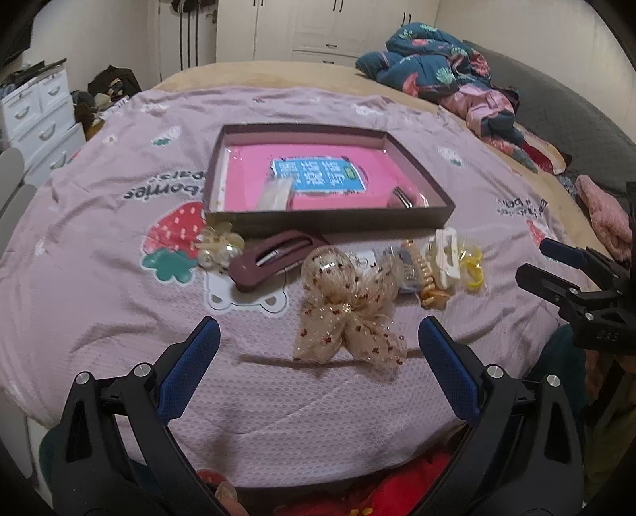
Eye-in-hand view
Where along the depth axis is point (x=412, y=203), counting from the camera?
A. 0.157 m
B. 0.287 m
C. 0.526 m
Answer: B. 0.287 m
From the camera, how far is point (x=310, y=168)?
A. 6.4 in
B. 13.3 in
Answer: B. 13.3 in
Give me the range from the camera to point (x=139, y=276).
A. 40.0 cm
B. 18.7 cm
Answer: B. 18.7 cm
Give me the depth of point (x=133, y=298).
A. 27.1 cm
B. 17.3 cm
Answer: B. 17.3 cm
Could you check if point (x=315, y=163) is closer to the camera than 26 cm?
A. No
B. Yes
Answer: A. No
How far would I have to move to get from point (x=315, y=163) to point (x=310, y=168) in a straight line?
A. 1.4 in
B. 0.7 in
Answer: B. 0.7 in
